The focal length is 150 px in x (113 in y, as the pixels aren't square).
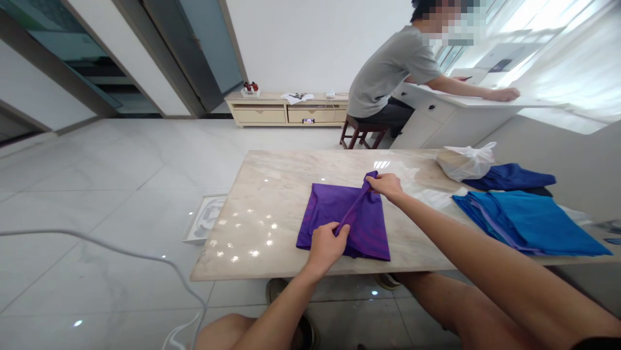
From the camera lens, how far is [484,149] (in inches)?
24.53

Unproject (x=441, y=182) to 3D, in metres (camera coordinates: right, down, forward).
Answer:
(0.601, 0.042, 0.678)

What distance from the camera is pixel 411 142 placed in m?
1.16

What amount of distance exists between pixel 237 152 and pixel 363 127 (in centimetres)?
149.3

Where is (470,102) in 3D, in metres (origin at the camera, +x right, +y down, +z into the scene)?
(0.956, -0.571, 0.890)

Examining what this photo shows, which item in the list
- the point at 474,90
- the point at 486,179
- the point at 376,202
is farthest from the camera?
the point at 474,90

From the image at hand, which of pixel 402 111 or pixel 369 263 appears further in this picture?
pixel 402 111

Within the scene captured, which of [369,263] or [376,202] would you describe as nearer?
[369,263]

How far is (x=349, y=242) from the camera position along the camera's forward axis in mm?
382

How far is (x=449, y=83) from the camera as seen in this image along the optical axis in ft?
2.47

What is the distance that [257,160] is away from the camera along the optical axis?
751mm

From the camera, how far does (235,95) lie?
160.8 centimetres

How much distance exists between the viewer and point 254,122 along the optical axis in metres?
1.87

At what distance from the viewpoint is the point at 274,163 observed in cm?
73.4

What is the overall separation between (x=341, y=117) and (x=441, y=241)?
6.516ft

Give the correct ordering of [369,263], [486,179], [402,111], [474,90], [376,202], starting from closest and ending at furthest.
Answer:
[369,263] → [376,202] → [486,179] → [474,90] → [402,111]

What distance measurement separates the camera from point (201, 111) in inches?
88.02

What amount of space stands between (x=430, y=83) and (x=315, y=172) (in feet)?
2.93

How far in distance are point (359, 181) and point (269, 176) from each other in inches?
15.42

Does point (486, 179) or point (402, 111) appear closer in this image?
point (486, 179)

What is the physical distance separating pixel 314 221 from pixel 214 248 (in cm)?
30.6

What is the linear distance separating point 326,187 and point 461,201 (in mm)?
522

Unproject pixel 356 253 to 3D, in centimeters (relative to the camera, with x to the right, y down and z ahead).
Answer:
(12.6, 27.0, 39.4)
